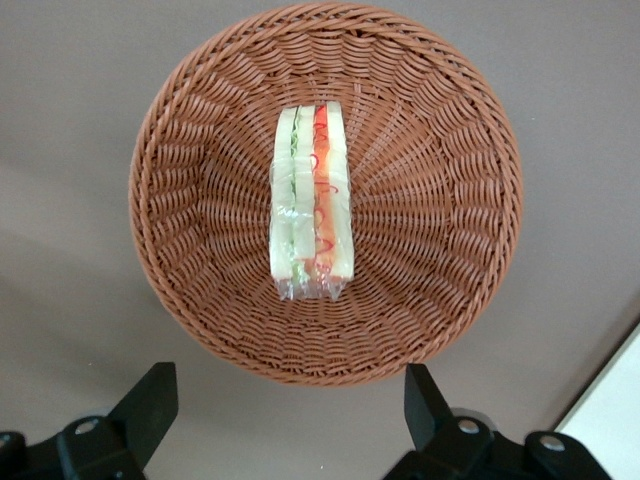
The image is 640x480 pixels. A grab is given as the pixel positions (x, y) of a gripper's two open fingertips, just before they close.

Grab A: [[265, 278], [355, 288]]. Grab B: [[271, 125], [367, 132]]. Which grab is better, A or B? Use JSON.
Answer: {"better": "A", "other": "slips"}

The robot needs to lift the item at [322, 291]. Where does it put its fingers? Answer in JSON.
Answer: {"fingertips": [[254, 225], [369, 242]]}

